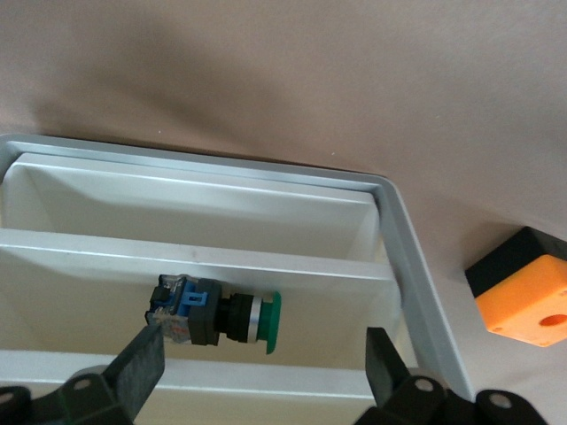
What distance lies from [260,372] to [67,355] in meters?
0.084

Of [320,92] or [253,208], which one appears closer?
[320,92]

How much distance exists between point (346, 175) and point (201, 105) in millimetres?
113

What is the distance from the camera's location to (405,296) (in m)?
0.206

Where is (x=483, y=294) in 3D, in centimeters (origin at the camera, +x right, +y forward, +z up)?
(18.4, 31.8, -7.3)

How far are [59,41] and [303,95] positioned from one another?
147 mm

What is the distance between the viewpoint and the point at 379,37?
7.60 inches

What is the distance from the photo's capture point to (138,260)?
0.633 ft

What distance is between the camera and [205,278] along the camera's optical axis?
20.4cm

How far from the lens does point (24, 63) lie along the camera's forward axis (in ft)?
0.684

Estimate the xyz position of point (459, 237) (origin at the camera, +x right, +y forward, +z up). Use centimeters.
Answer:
(15.5, 30.7, -1.9)

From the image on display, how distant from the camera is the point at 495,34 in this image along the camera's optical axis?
19.0cm

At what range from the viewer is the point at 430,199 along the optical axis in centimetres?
27.6

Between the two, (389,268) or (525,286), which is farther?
(525,286)

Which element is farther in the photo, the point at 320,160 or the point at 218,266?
the point at 320,160

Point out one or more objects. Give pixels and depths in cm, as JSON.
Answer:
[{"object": "green-capped button", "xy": [267, 320], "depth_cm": 20.5}, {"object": "drawer", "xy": [403, 258], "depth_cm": 21.4}]

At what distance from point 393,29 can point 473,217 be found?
17.5 centimetres

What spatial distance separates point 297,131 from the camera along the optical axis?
23.7cm
